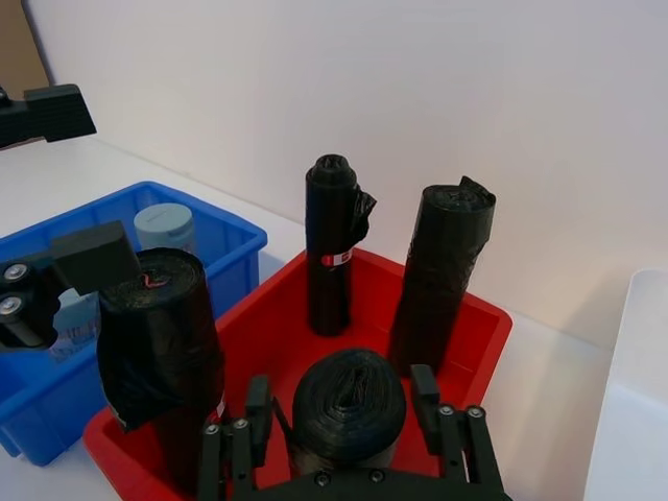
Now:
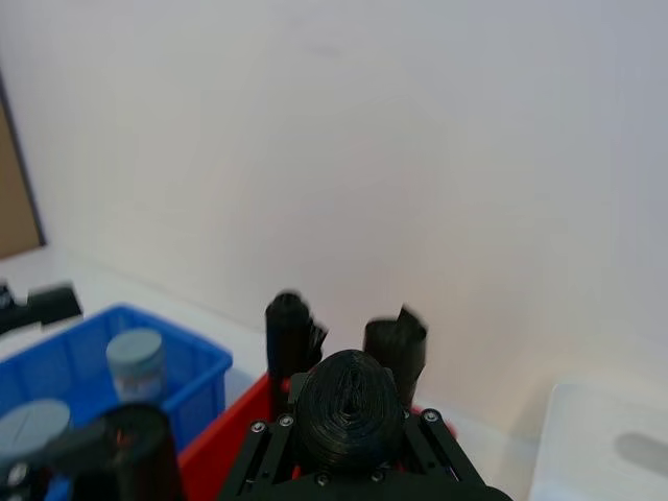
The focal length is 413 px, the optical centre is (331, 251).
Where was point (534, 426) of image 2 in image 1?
[590, 322]
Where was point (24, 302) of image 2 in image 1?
[20, 99]
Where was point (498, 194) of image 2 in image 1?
[596, 40]
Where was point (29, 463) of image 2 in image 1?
[31, 266]
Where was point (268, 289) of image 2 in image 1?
[304, 171]
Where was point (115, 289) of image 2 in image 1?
[142, 173]
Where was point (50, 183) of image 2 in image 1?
[67, 56]
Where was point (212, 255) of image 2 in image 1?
[243, 133]
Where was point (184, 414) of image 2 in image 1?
[217, 288]
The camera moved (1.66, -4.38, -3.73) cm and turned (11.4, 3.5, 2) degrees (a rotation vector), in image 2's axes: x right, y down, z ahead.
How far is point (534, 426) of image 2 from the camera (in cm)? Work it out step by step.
Same point in image 1: (590, 322)
Lens distortion: small
Corrected for the turn = (590, 322) rotated by (-11.4, -3.5, -2) degrees = (572, 397)
Disparity in x = 572 - 534 = 38 px
Pixels from centre = 572 - 331 = 241 px
Depth = (focal length · move right - pixels from centre · move ahead) / disparity = (413 · 1.66 - 241 · (-3.73)) / 38 = (685.58 - (-898.93)) / 38 = 1584.51 / 38 = 41.7 cm
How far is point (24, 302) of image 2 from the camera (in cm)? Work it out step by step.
Same point in image 1: (20, 99)
Lens distortion: small
Corrected for the turn = (20, 99) rotated by (-11.4, -3.5, -2) degrees = (-8, 193)
Disparity in y = 193 - 302 = -109 px
Pixels from centre = 193 - 251 = -58 px
Depth = (focal length · move down - pixels from centre · move ahead) / disparity = (413 · (-4.38) - (-58) · (-3.73)) / (-109) = (-1808.94 - 216.34) / (-109) = -2025.28 / (-109) = 18.6 cm
